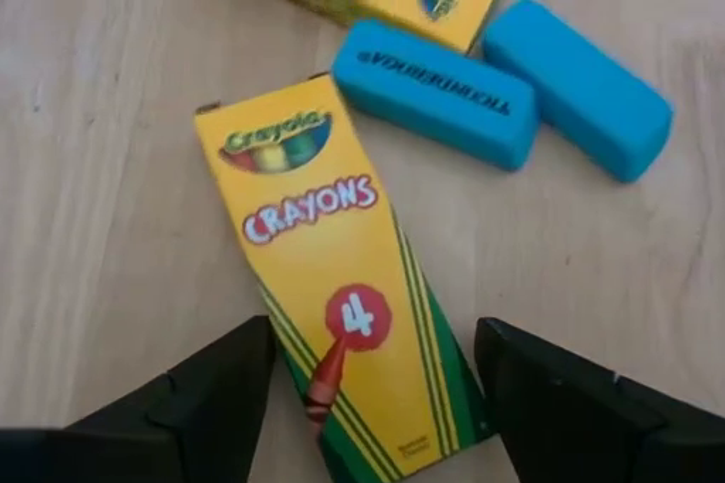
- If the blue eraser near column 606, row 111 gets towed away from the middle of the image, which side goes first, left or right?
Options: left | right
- right
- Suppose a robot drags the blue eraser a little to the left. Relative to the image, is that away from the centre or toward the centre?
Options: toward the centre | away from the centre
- toward the centre
